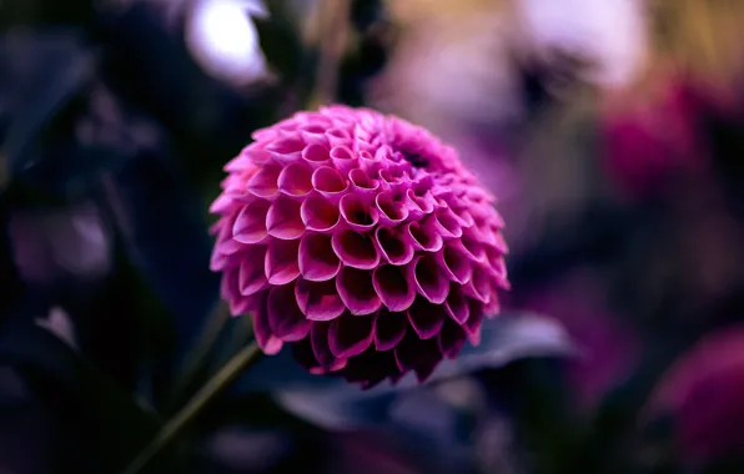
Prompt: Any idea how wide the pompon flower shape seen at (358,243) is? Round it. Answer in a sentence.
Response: The pompon flower shape seen at (358,243) has a width of 6 centimetres.

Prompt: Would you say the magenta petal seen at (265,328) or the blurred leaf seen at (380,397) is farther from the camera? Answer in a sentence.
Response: Between the magenta petal seen at (265,328) and the blurred leaf seen at (380,397), the one lying at greater depth is the blurred leaf.

